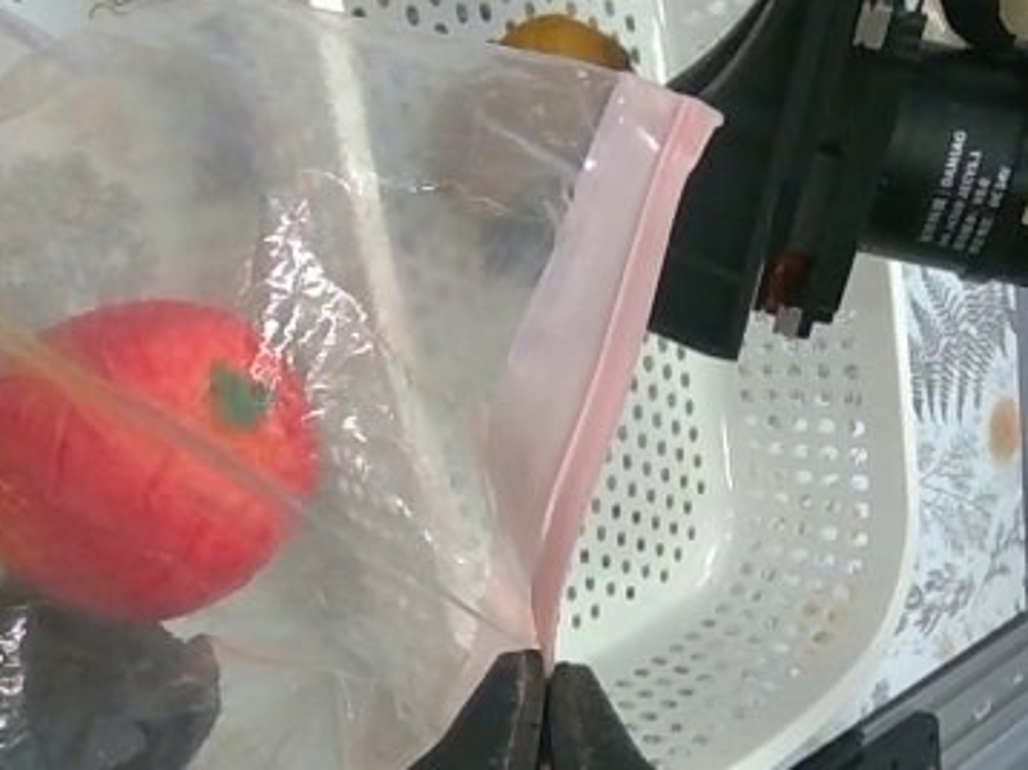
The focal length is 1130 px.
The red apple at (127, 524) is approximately seven centimetres in width.
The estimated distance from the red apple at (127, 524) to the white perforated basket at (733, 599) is thirty-two centimetres.
